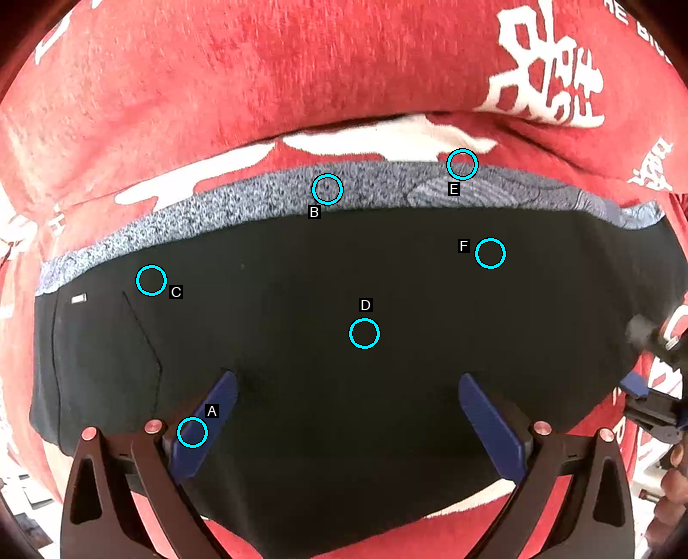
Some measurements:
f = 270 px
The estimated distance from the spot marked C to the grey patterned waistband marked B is 4.7 inches.
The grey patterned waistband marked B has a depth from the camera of 5.7 inches.
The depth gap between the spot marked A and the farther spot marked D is 2.3 inches.
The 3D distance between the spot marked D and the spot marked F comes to 3.5 inches.
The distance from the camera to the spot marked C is 5.1 inches.
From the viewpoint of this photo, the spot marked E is 5.9 inches away.
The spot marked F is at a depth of 5.5 inches.
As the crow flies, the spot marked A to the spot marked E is 8.0 inches.
